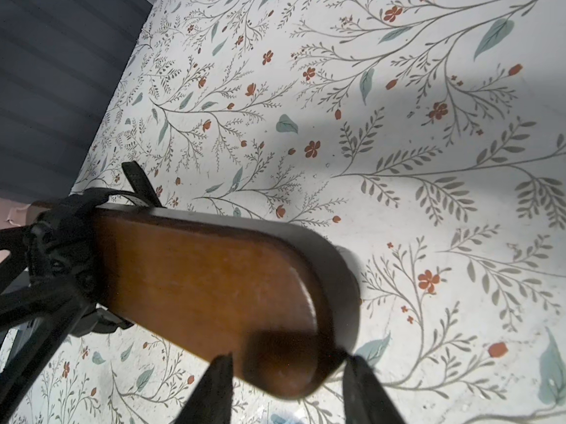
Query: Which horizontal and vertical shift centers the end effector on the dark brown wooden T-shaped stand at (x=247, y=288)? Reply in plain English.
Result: Approximately 1.4 cm to the left and 1.8 cm up.
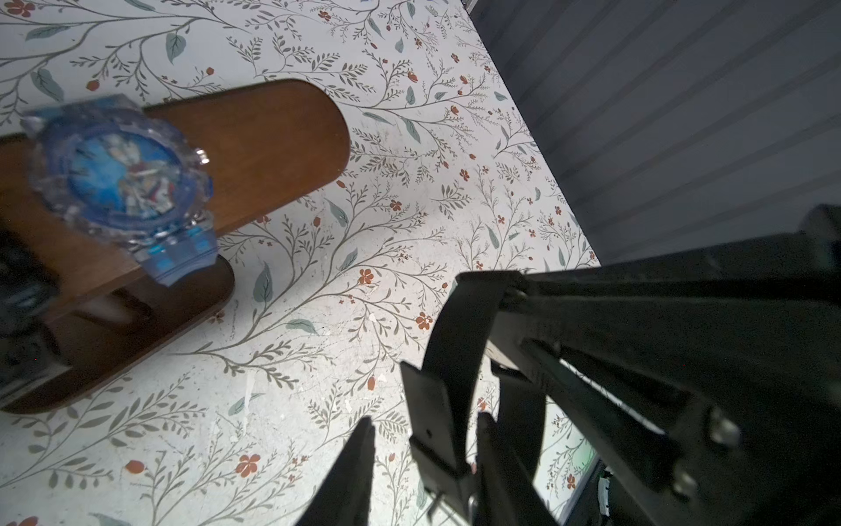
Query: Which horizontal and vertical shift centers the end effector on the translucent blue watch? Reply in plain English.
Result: Approximately 8.6 cm to the left and 7.1 cm up.
